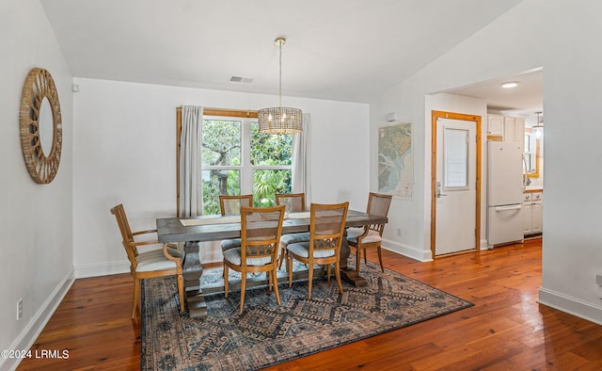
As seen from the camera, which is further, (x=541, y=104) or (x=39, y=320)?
(x=541, y=104)

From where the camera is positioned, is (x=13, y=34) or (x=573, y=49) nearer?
(x=13, y=34)

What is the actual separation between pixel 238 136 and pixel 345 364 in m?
3.47

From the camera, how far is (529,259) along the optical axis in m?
4.70

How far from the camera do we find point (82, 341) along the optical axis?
2496 millimetres

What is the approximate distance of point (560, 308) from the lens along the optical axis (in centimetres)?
302

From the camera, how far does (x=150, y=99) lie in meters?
4.26

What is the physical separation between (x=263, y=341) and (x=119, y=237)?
8.63 ft

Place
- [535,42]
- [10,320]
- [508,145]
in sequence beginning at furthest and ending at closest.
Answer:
[508,145]
[535,42]
[10,320]

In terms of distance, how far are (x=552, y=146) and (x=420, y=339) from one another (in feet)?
7.05

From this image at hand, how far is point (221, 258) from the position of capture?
4.73 metres

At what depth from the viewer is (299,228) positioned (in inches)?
130

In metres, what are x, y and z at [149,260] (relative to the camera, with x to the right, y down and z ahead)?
(-1.36, 0.67, 2.97)

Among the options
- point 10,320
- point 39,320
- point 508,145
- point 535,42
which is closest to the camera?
point 10,320

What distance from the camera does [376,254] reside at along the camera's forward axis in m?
5.01

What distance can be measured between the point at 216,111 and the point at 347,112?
2181 millimetres

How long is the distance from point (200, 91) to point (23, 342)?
330 centimetres

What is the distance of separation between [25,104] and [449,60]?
4338mm

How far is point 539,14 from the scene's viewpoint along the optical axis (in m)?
3.18

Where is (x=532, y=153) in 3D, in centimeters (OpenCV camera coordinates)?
(468, -64, 672)

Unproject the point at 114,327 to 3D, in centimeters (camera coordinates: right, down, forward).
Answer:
(-153, 116, 272)

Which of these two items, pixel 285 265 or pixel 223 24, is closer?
pixel 223 24

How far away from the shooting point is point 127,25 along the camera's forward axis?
3.12m
